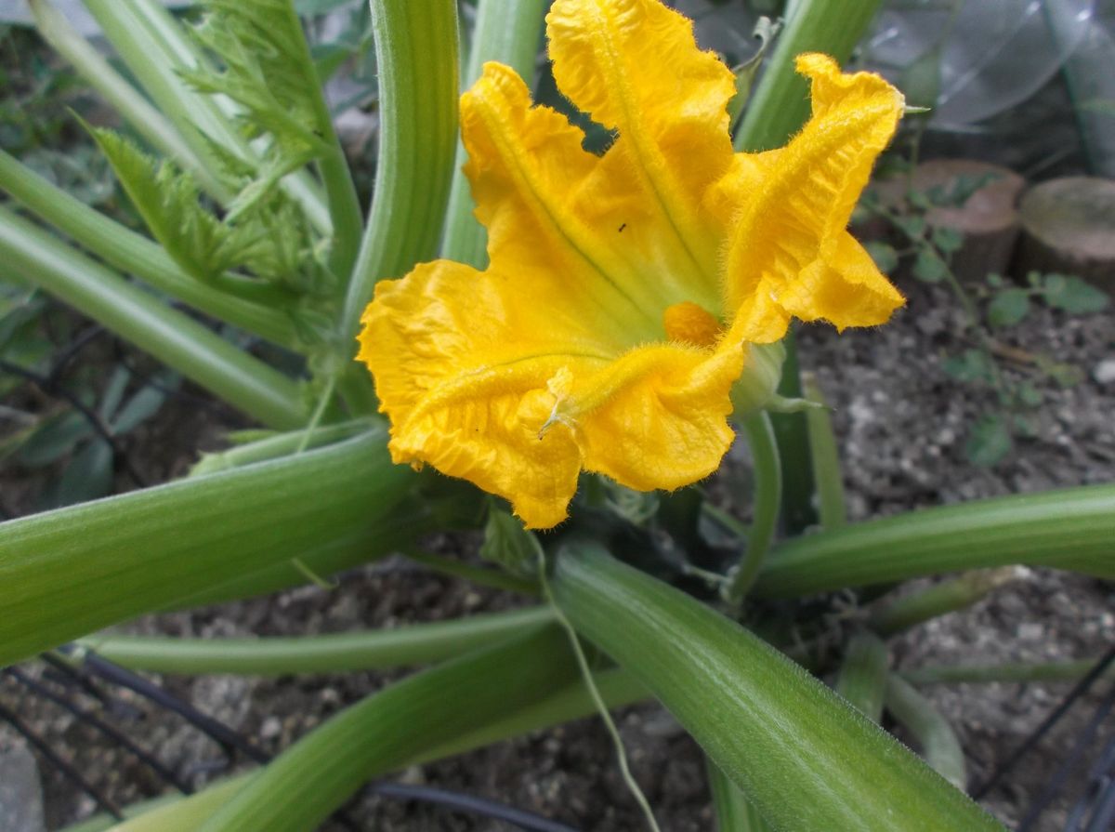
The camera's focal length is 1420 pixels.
1. the yellow flower petal @ (810, 213), width
1.9 inches
2. the tree stump slice @ (964, 218), width
2.8 inches
3. What's the camera's distance to the tree stump slice @ (964, 218)?
25.6 inches
4. Estimate how far from the lens the yellow flower petal @ (810, 213) is.
12.7 inches
5. Along the viewing direction, how far away is the ridged stem @ (318, 647)?
19.0 inches
